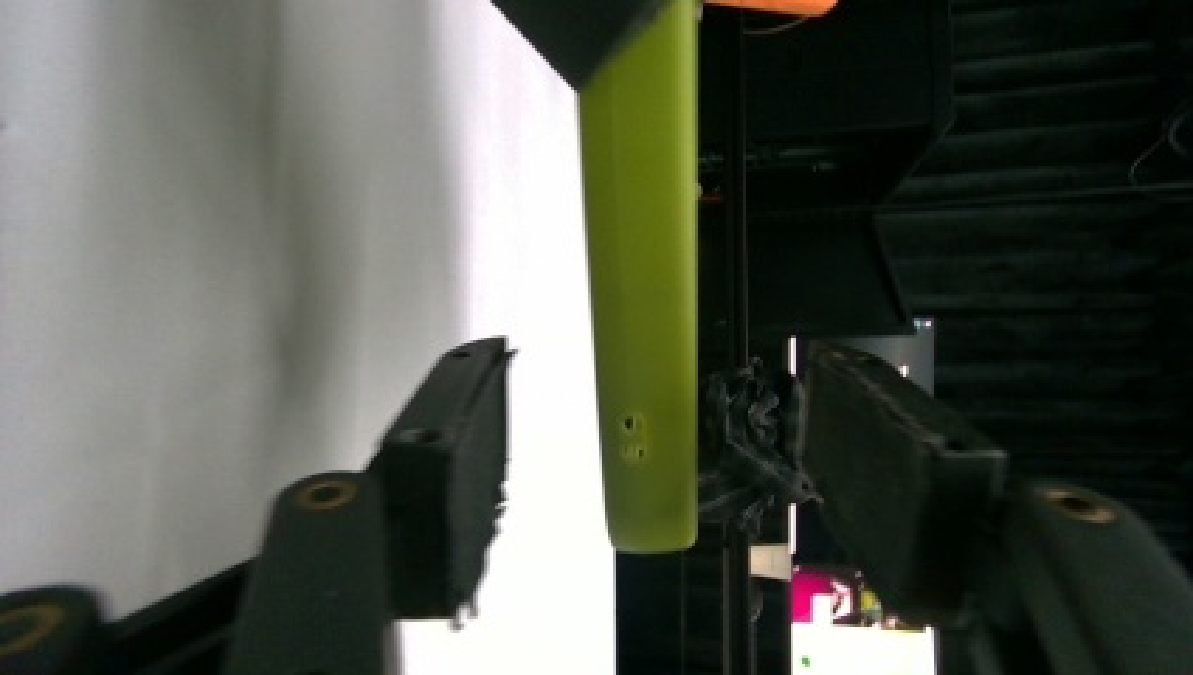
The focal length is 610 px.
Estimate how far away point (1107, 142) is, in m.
2.142
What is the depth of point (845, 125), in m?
1.350
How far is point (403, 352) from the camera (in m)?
0.176
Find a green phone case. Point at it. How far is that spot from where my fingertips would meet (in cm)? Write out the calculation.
Where the fingertips would meet: at (644, 373), depth ≈ 11.2 cm
Green phone case: at (640, 94), depth ≈ 6.8 cm
Forward = object depth − fingertip depth = 6.8 − 11.2 = -4.4 cm
Right of the fingertips ≈ -0.4 cm
Down from the fingertips ≈ -3.4 cm
Distance = √(forward² + right² + down²) = √((-4.4)² + (-0.4)² + (-3.4)²) = 5.6 cm
